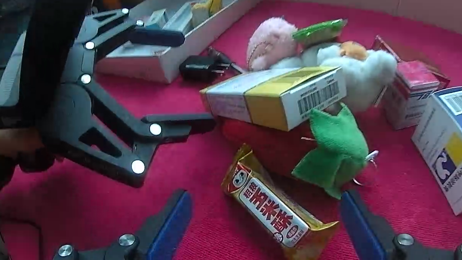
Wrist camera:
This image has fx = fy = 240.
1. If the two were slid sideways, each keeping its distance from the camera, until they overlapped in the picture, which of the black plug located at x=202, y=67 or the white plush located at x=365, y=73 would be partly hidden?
the black plug
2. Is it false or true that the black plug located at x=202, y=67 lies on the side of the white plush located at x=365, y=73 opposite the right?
true
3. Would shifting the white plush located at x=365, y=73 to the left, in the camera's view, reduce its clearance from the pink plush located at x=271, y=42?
yes
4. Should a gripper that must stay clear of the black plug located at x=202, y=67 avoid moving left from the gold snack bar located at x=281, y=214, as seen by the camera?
yes
